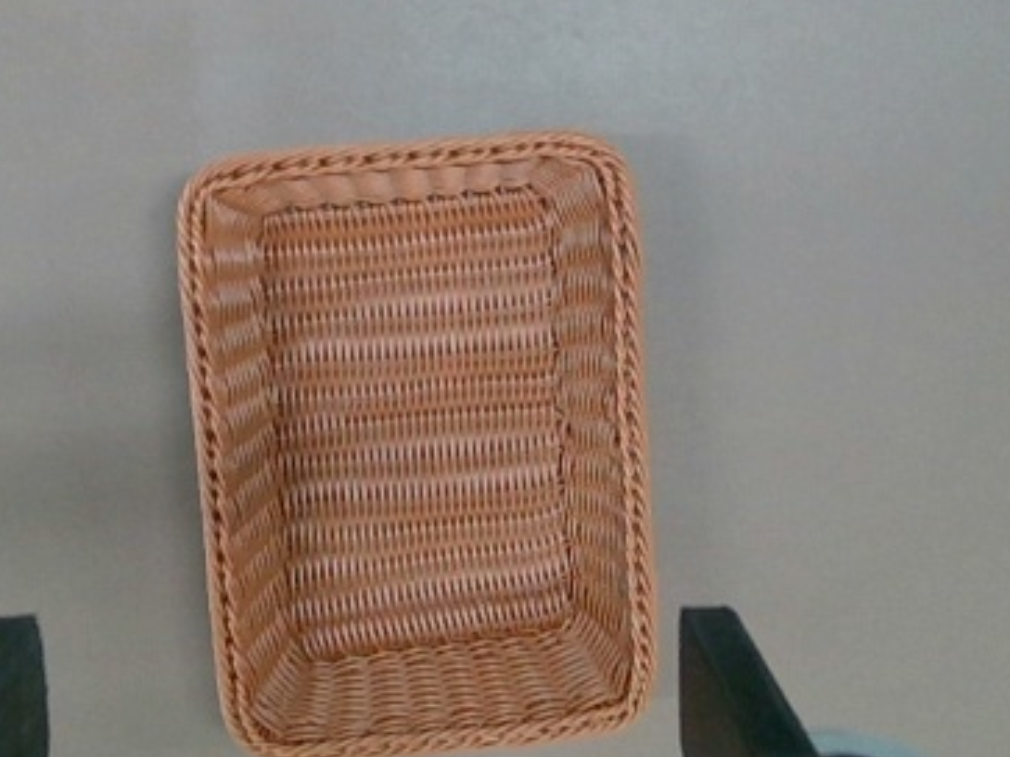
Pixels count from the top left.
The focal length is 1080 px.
From the image, estimate how long the basket really is. Measure in millimeters. Digits only.

336

I'm about to grab the basket. How wide is it, in millimeters? Digits only.

239

